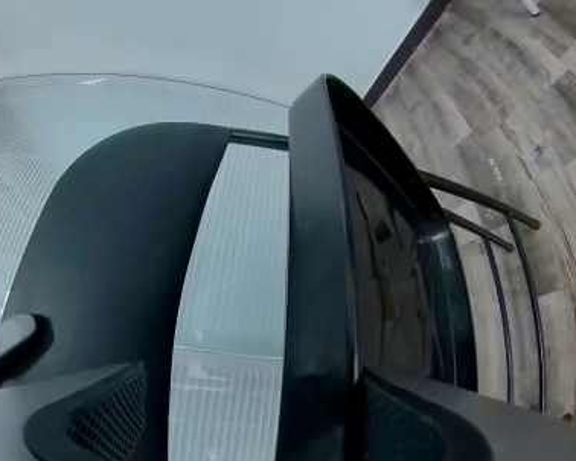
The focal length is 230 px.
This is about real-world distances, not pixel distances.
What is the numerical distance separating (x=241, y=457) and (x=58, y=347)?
0.576 metres

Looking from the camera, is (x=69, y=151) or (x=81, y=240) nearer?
(x=81, y=240)

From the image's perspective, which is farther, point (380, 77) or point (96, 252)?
point (380, 77)

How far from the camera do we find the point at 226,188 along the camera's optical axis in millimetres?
690

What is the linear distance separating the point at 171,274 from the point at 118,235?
66 mm

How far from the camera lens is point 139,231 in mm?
187

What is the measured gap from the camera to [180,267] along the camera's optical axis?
190 mm

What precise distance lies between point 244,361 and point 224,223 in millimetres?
385

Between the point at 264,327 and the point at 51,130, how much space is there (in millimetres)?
999

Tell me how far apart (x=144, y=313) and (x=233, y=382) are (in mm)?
468

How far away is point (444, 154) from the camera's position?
31.39 inches

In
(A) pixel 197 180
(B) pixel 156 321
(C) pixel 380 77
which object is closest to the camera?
(B) pixel 156 321

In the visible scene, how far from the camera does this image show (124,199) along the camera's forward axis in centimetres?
19.7

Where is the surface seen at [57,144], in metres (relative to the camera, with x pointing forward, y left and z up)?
(0.521, 0.751, 0.325)

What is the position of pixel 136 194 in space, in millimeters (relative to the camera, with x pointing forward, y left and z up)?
(203, 153, 41)

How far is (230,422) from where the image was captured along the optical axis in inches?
17.70

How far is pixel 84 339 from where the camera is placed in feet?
0.424

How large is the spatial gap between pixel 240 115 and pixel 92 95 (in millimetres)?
619

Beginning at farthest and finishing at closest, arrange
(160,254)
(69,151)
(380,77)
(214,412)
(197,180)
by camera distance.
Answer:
(380,77)
(69,151)
(214,412)
(197,180)
(160,254)

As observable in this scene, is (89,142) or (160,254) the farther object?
(89,142)

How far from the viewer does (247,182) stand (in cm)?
73.4

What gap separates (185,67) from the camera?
2.861 feet

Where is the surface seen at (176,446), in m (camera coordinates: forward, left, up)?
(0.366, 0.255, -0.525)
